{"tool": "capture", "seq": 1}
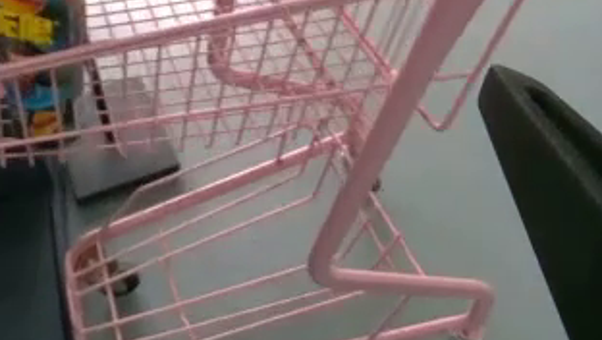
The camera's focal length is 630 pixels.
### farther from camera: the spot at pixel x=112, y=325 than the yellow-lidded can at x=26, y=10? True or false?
true

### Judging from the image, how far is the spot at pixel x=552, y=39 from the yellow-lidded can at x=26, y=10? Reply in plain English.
The yellow-lidded can at x=26, y=10 lies at a distance from the spot at pixel x=552, y=39 of about 147.7 cm.

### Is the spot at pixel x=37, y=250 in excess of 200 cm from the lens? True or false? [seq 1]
false

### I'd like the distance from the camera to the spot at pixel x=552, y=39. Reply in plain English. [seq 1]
Seen from the camera, the spot at pixel x=552, y=39 lies at a depth of 164.2 cm.

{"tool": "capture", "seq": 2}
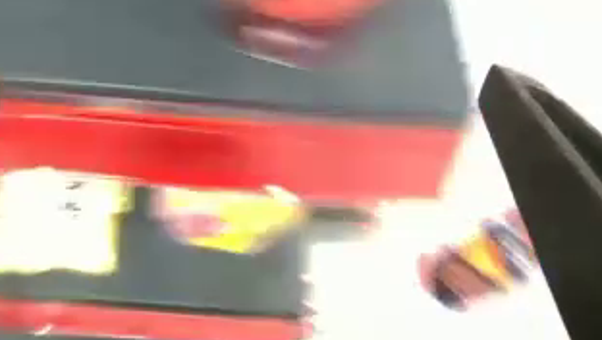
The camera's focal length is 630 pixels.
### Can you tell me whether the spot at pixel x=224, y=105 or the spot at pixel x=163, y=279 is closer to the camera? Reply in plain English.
Comparing how far the spot at pixel x=224, y=105 and the spot at pixel x=163, y=279 are from the camera, the nearer is the spot at pixel x=224, y=105.

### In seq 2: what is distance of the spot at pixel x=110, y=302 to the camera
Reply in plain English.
The spot at pixel x=110, y=302 has a depth from the camera of 61.5 cm.

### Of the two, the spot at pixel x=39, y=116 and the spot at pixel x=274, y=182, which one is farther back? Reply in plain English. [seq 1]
Depth comparison of the spot at pixel x=39, y=116 and the spot at pixel x=274, y=182: the farther is the spot at pixel x=274, y=182.

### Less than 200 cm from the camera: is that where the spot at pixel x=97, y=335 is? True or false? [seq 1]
true

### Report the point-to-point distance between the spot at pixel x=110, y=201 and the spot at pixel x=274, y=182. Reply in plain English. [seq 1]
The direct distance between the spot at pixel x=110, y=201 and the spot at pixel x=274, y=182 works out to 32.8 cm.

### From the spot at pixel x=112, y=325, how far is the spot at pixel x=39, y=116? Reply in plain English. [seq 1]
From the spot at pixel x=112, y=325 to the spot at pixel x=39, y=116 it is 52.7 cm.

